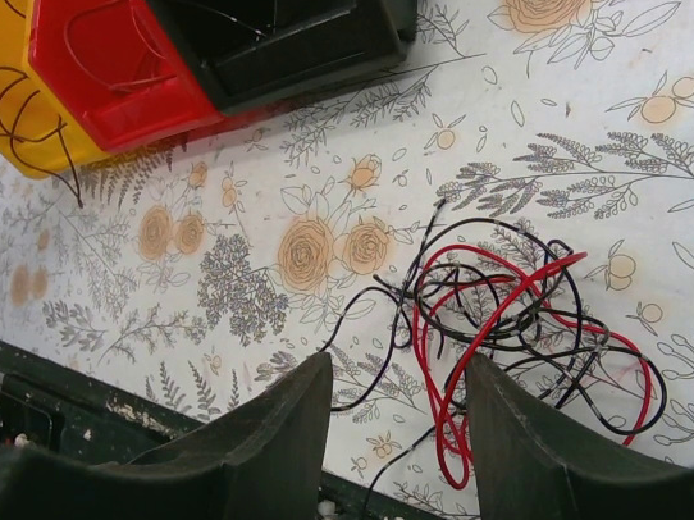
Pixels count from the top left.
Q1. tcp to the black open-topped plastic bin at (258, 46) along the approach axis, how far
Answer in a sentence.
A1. Looking down the gripper's axis, the fingertips are behind the black open-topped plastic bin at (258, 46) by 0.169 meters.

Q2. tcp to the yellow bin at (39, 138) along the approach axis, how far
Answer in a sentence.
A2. Looking down the gripper's axis, the fingertips are behind the yellow bin at (39, 138) by 0.243 meters.

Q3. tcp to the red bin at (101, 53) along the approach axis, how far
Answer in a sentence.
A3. Looking down the gripper's axis, the fingertips are behind the red bin at (101, 53) by 0.258 meters.

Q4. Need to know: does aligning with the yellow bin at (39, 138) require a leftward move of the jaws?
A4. Yes.

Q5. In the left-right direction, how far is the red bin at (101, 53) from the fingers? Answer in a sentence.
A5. The lateral shift required before the jaws line up with the red bin at (101, 53) is 0.200 meters left.

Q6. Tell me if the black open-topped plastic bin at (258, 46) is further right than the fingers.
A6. No.

